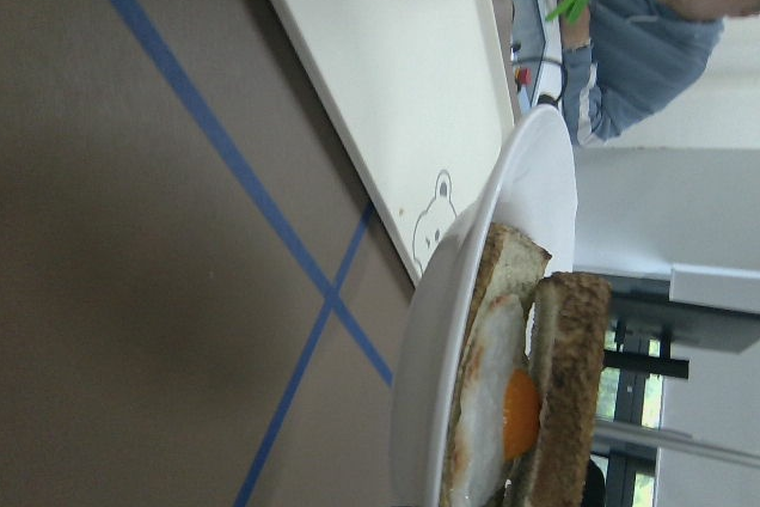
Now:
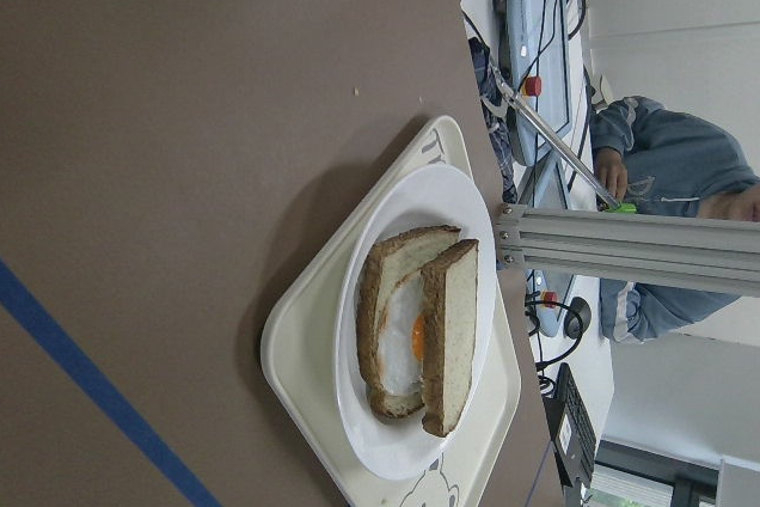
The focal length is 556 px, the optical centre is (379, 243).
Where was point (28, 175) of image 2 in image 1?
out of view
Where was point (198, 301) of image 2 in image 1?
out of view
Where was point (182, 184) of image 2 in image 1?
out of view
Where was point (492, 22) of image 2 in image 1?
out of view
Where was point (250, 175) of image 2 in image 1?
out of view
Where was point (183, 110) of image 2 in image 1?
out of view
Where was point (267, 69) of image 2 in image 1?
out of view
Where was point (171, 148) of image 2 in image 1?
out of view
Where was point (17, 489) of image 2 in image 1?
out of view
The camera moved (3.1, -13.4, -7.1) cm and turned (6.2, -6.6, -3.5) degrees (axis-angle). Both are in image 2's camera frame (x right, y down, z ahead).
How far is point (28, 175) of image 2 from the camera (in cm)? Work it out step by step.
In image 1: out of view, so can't triangulate
Depth by eye ≈ 21.7 cm
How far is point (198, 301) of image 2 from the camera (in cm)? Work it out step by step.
In image 1: out of view, so can't triangulate
Depth by eye ≈ 28.5 cm
